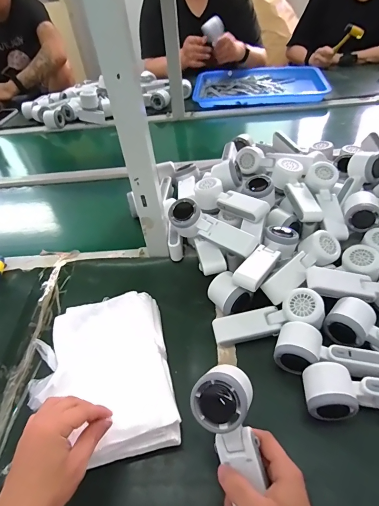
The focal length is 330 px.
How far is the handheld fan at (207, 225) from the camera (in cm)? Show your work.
Endpoints: (170, 207), (249, 255)
Actual span ≈ 16.3 cm
Span in pixels = sqrt((249 - 170)^2 + (255 - 207)^2) = 92 px
Distance = focal length * actual span / span in pixels = 330 * 16.3 / 92 = 58.5 cm
